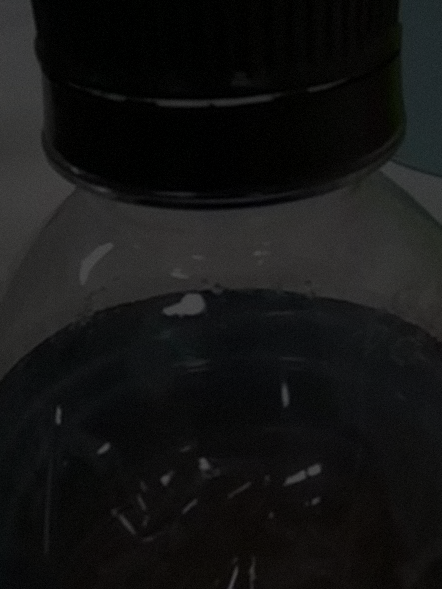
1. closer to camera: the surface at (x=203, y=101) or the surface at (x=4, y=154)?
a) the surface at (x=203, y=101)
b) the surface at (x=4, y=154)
a
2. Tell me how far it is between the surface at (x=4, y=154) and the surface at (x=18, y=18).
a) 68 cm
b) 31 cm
b
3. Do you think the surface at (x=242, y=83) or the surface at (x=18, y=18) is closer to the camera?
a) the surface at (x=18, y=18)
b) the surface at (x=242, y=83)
b
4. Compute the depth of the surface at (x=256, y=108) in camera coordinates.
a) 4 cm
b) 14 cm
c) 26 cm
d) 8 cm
d
